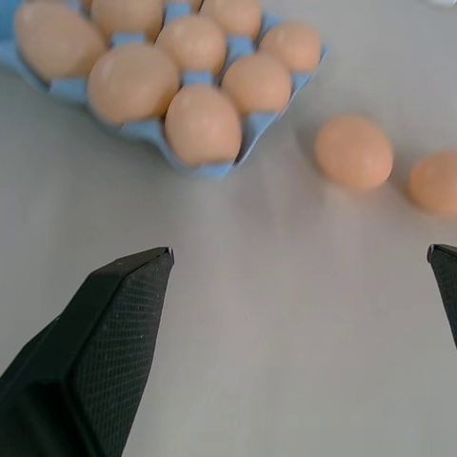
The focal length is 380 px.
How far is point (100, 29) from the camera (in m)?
0.205
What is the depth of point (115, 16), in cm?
20.4
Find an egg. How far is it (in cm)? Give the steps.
Position in the image: (451, 181)
Edge pixels: (452, 149), (452, 216)
Size in pixels = 216 - 149 = 67 px
True size ≈ 3.5 cm
Distance from the camera = focal length × true size / size in pixels = 380 × 3.5 / 67 = 19.9 cm
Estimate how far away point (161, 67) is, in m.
0.184
